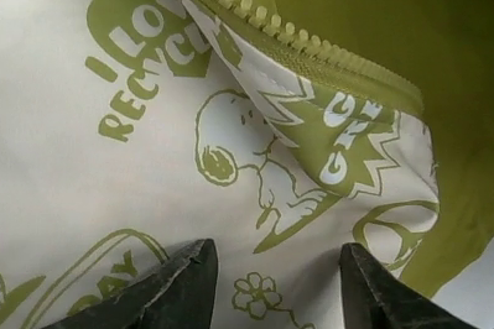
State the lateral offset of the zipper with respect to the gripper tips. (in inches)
Compared with the fingertips, the zipper sits off to the side by 0.2 inches to the right.
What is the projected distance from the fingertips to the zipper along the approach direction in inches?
The gripper's remaining advance to be level with the zipper is 0.6 inches.
